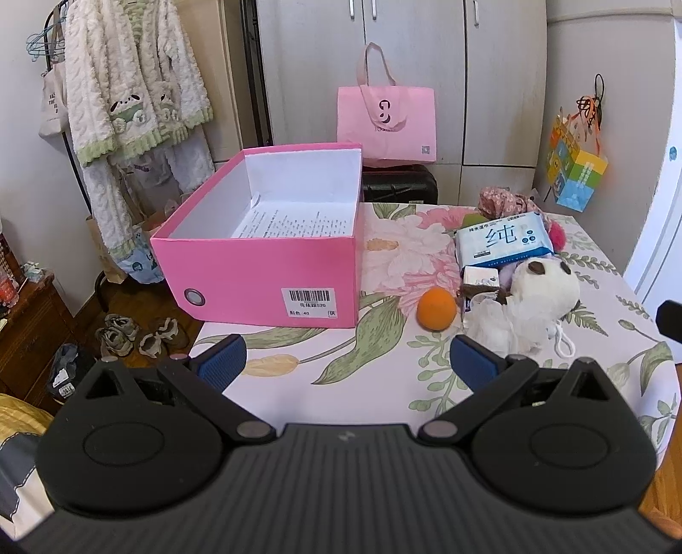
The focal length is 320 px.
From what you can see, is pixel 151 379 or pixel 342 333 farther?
pixel 342 333

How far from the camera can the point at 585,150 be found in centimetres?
64.4

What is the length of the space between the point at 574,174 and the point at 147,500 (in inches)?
38.28

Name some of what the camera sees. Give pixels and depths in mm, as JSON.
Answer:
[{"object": "table", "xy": [384, 384], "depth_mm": 262}, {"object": "orange ball", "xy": [437, 309], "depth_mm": 294}, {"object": "pink box", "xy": [256, 281], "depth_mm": 281}, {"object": "small white packet", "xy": [482, 277], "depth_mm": 340}]

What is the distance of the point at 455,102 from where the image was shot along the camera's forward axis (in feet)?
3.137

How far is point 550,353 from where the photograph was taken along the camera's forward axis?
0.268m

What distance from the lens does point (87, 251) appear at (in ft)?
3.778

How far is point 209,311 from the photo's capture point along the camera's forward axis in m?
0.315

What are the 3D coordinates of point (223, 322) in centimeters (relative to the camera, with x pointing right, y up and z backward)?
(-13.4, -6.4, -32.7)

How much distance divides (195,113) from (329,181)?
0.761 meters

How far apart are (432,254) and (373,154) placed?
24.00 inches

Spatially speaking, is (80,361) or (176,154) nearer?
(80,361)

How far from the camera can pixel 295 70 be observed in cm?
90.3

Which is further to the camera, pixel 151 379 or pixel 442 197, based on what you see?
pixel 442 197

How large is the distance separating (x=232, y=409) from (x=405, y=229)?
0.426 metres

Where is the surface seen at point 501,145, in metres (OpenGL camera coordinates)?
(0.590, 0.446, -1.037)

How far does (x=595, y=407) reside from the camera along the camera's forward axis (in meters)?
0.054

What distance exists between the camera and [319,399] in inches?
9.92
